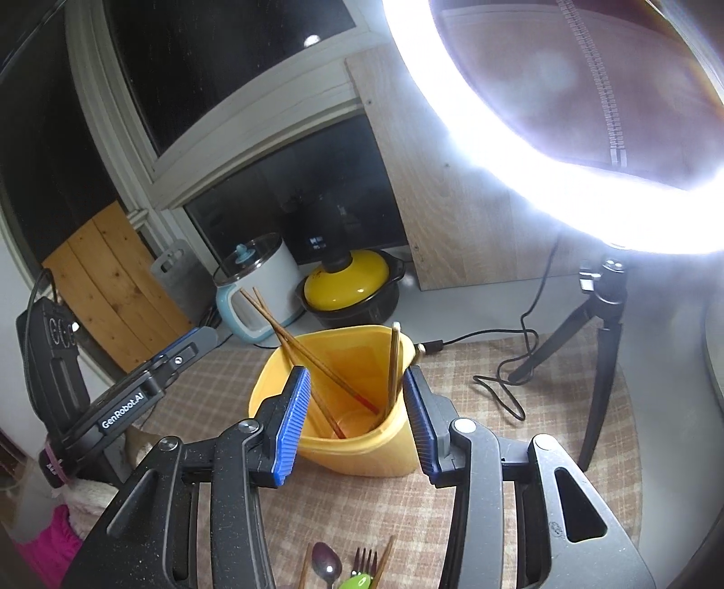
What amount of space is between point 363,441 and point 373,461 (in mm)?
56

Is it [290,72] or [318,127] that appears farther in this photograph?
[318,127]

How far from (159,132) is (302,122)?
435 mm

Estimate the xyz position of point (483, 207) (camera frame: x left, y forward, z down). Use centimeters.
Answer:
(-18.9, 36.8, -13.9)

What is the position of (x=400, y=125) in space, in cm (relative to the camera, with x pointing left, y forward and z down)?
(-6.1, 33.6, -25.0)

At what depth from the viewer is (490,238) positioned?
0.392 m

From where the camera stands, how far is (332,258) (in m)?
0.435

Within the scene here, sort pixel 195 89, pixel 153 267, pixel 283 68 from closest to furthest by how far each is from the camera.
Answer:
pixel 283 68, pixel 195 89, pixel 153 267

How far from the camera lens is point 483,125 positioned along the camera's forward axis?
0.137m

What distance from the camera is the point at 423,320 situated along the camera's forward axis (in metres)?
0.436

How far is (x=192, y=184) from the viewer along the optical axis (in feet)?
1.741

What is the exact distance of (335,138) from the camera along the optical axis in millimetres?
463

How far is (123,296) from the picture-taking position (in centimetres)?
51.1

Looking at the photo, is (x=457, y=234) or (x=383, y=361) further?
(x=457, y=234)

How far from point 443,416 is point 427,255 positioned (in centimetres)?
39.0

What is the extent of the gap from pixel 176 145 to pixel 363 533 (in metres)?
0.785

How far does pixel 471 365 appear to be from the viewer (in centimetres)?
33.6
